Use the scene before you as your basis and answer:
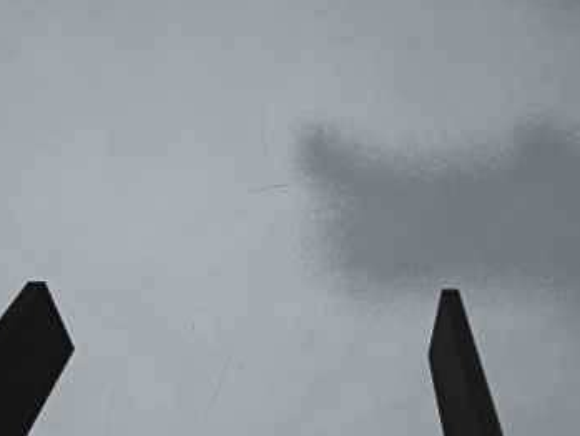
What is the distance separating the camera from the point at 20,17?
203 millimetres

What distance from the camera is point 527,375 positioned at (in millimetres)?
304

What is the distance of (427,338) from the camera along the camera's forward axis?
28.2 centimetres

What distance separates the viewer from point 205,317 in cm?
25.6

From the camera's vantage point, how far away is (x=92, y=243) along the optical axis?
0.772 ft

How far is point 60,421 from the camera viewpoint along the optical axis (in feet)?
0.860

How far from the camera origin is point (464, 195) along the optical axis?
0.257 metres
